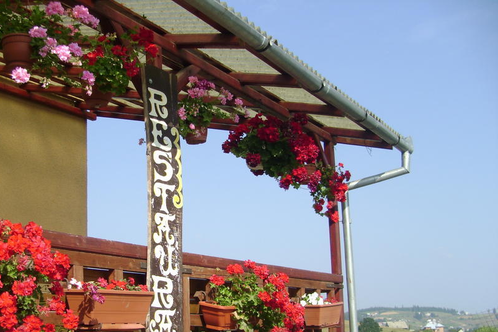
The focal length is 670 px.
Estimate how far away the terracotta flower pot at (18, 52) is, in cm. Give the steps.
Opposite edges: (10, 34), (10, 71)
Actual size ≈ 24.1 cm
Size in the image = 71 - 34 = 37 px
Depth = focal length * actual size / size in the image = 670 * 24.1 / 37 = 436.4 cm
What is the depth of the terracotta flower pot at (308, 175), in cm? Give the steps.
Opposite edges: (310, 164), (306, 185)
Actual size ≈ 23.2 cm
Size in the image = sqrt((310 - 306)^2 + (185 - 164)^2) = 21 px
Depth = focal length * actual size / size in the image = 670 * 23.2 / 21 = 740.2 cm
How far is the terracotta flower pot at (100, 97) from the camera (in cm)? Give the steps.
Opposite edges: (84, 98), (112, 98)
Actual size ≈ 20.3 cm
Size in the image = 112 - 84 = 28 px
Depth = focal length * actual size / size in the image = 670 * 20.3 / 28 = 485.8 cm
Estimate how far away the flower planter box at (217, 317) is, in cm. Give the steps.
Opposite edges: (199, 302), (235, 328)
Actual size ≈ 35.0 cm
Size in the image = sqrt((235 - 199)^2 + (328 - 302)^2) = 44 px
Depth = focal length * actual size / size in the image = 670 * 35.0 / 44 = 533.0 cm
